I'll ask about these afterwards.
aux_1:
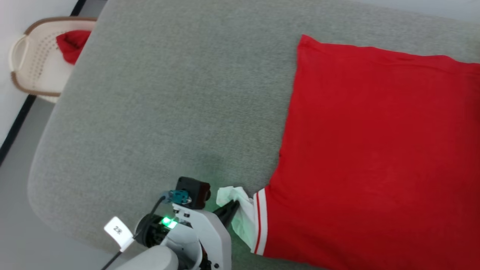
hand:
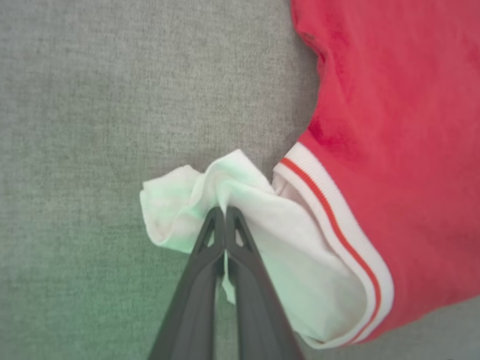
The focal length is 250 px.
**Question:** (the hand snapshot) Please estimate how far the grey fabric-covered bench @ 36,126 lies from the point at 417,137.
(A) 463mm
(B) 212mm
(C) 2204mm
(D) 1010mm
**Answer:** B

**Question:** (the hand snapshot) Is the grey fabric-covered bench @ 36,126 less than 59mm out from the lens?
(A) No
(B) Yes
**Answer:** A

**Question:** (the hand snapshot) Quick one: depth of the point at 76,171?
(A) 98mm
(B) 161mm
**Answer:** A

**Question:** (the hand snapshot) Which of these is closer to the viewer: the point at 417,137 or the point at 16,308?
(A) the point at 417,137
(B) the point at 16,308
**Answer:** B

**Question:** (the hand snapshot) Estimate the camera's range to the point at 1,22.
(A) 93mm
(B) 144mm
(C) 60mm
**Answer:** A

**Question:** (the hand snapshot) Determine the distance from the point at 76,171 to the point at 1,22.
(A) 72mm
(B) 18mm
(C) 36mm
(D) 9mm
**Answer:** A

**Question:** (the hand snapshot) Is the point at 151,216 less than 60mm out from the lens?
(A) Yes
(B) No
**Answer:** B

